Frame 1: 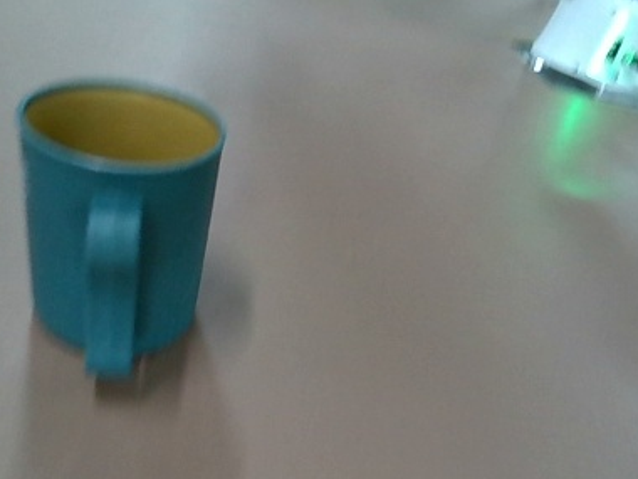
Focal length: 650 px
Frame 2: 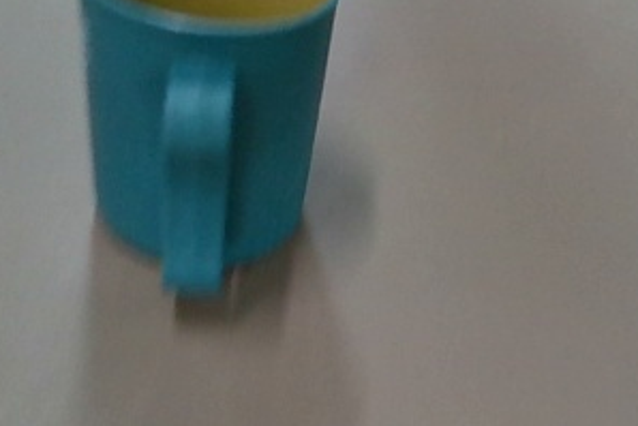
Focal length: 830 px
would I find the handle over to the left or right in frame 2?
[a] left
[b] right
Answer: a
